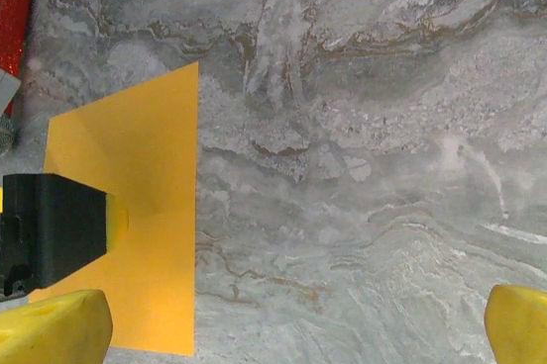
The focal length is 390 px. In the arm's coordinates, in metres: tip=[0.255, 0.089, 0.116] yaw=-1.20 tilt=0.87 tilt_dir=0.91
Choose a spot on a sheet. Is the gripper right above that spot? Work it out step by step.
Sheet: at (149, 210)
Spot straight below the gripper: (413, 287)
Error right in the picture ≈ -0.182 m
Error up in the picture ≈ 0.053 m
Picture right, in the arm's axes = (cos(yaw), sin(yaw)) = (cos(-1.20), sin(-1.20)) = (0.362, -0.932)
Picture up, in the arm's axes = (-sin(yaw), cos(yaw)) = (0.932, 0.362)
Move = error right × picture right + error up × picture up = -0.182 × (0.362, -0.932) + 0.053 × (0.932, 0.362) = (-0.016, 0.189) m
Goal = tip + move = (0.255, 0.089) + (-0.016, 0.189) = (0.239, 0.278) m
Distance to move = √((-0.016)² + 0.189²) = 0.190 m
Lined up (within 0.02 m)? 0.190 ≥ 0.02, so no
